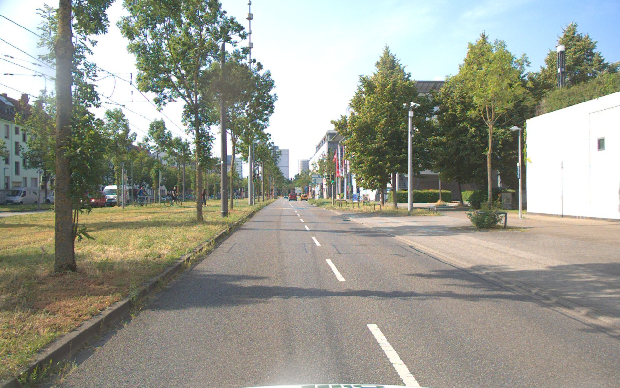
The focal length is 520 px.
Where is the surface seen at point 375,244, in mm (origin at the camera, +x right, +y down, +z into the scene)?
(1795, 1522, 15566)

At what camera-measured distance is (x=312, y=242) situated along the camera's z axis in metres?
15.8

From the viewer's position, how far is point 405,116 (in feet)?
130

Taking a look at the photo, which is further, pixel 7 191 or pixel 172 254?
pixel 7 191

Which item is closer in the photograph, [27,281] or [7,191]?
[27,281]

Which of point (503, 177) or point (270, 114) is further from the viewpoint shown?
point (503, 177)

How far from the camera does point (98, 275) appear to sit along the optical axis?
7627 mm

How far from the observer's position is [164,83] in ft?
69.7

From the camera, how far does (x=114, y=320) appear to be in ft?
19.2

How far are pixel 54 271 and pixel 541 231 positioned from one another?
1592 cm

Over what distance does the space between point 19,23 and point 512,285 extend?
8465 mm

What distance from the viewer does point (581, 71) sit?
129 ft

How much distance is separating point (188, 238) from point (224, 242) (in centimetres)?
129

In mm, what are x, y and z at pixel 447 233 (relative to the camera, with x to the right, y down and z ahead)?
(4773, 1469, 18842)

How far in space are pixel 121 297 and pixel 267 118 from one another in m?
28.9

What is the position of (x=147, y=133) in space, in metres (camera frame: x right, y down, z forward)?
(-18.90, -6.22, 58.83)

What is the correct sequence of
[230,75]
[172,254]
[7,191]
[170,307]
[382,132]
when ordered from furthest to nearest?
[7,191] > [382,132] > [230,75] > [172,254] > [170,307]

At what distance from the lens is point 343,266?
10.9 m

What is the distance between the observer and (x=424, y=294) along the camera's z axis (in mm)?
7998

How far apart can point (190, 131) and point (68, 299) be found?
15.2 meters

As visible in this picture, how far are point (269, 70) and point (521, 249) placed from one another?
11688 millimetres

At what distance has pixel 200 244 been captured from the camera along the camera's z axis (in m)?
13.1

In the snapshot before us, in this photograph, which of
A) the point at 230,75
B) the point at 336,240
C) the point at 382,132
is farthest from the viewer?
the point at 382,132
